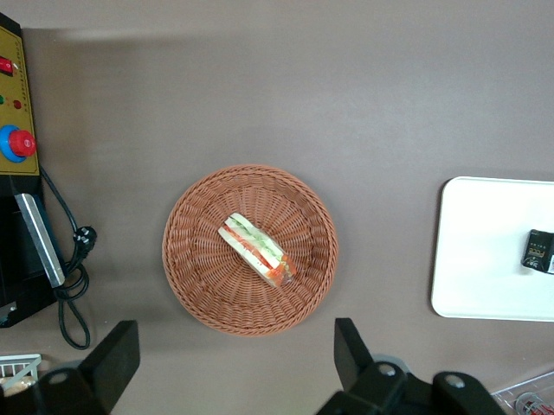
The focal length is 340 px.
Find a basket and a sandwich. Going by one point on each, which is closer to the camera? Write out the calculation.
Basket: at (200, 286), depth ≈ 60.1 cm
Sandwich: at (257, 251), depth ≈ 51.3 cm
Comparison: 51.3 < 60.1
Closer: sandwich
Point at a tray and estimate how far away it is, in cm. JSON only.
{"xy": [476, 277], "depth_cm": 63.3}
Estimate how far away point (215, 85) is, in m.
0.590
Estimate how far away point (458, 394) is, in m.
0.091
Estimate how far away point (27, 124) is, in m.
0.564
